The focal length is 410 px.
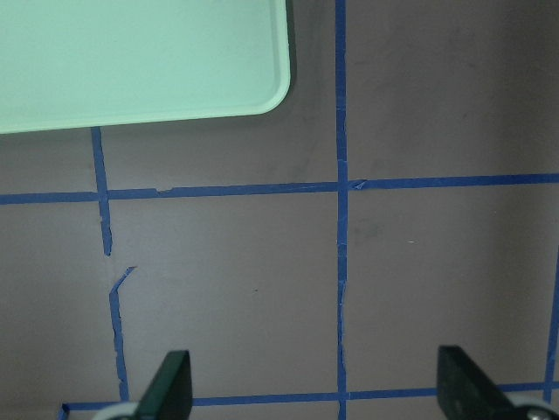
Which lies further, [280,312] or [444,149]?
[280,312]

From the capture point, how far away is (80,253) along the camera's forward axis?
42.3 centimetres

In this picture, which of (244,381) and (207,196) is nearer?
(207,196)

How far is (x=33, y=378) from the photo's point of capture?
17.67 inches

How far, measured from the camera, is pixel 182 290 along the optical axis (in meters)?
0.434

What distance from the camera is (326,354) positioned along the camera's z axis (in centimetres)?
45.2

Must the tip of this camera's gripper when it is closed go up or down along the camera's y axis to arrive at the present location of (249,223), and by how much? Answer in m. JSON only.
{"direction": "up", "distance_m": 0.045}

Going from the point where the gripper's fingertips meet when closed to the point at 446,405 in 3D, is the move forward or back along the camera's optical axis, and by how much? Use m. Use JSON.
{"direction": "back", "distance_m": 0.022}

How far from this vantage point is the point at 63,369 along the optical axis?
448 mm

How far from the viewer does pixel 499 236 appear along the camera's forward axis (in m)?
0.431

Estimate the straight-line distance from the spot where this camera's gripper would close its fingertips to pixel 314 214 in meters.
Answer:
0.268

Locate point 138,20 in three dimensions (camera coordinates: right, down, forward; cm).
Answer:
(-13.3, -17.9, 38.0)

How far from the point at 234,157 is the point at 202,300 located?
157mm

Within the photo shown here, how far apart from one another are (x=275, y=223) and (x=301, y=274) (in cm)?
6.2

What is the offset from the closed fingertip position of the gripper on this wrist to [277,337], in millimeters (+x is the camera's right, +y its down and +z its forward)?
(-16, 81, 286)

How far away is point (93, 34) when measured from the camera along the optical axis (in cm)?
38.1

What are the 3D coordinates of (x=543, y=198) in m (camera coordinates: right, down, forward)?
(0.276, -0.014, 0.424)

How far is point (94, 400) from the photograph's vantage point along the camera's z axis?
456mm

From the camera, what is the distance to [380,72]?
0.396m

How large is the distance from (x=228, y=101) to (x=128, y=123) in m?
0.097

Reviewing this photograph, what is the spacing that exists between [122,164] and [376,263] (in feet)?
0.923

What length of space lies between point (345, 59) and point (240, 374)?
352 millimetres

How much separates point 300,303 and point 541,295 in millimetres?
265

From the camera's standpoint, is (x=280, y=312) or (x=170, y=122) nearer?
(x=170, y=122)

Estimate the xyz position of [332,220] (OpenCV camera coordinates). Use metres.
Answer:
(0.054, 0.009, 0.423)
